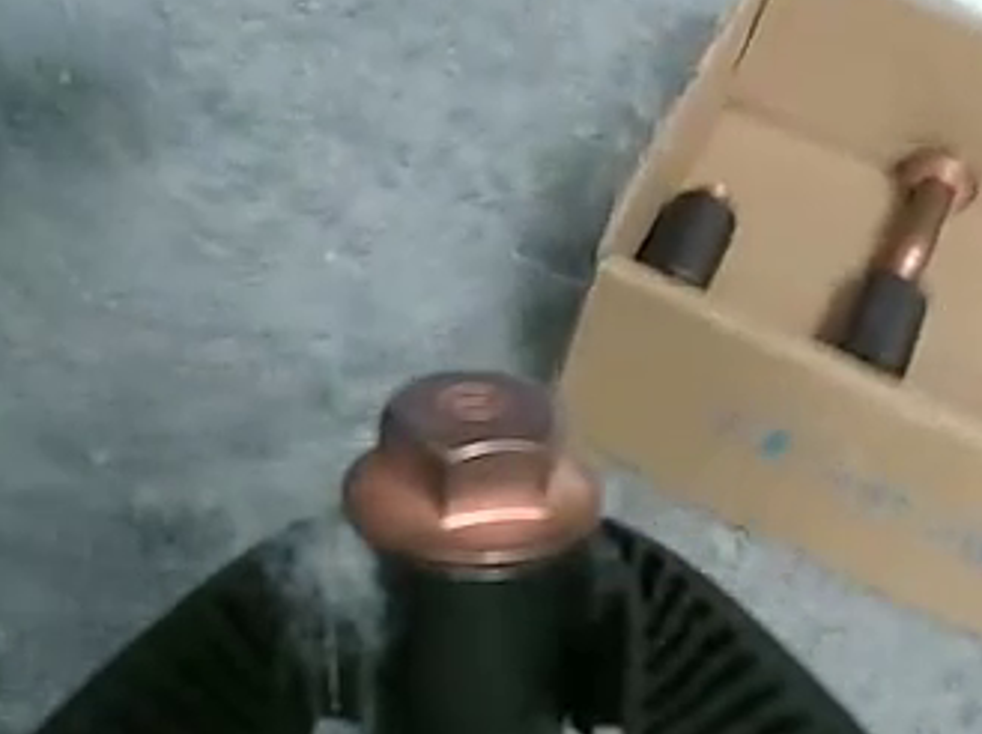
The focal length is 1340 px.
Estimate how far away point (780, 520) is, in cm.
28.2
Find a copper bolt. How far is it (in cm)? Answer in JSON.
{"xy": [467, 481], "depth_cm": 11.3}
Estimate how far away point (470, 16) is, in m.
0.402
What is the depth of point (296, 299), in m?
0.303
